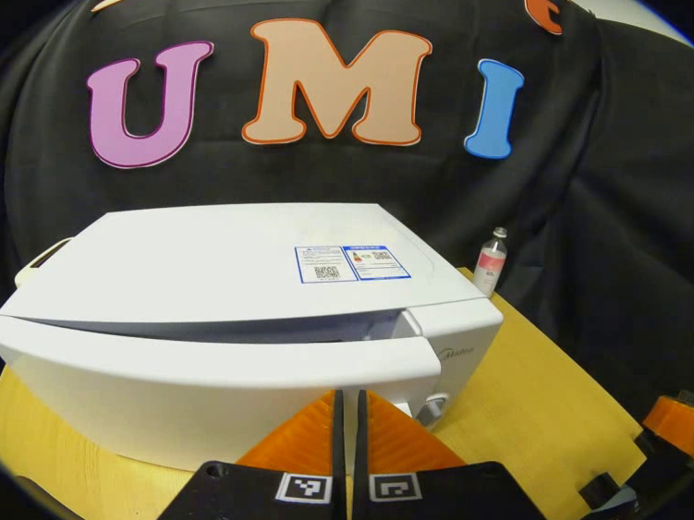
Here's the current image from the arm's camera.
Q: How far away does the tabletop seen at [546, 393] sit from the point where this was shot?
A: 37.8 centimeters
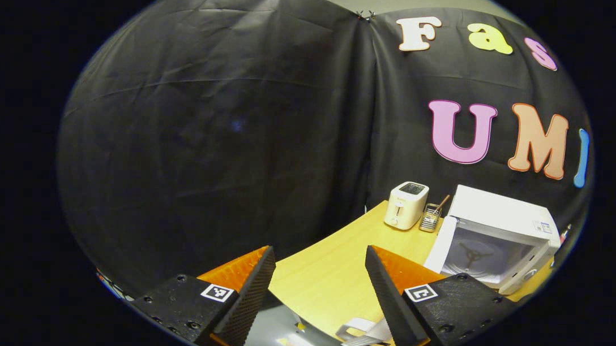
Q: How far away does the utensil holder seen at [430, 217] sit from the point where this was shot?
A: 57.5 centimeters
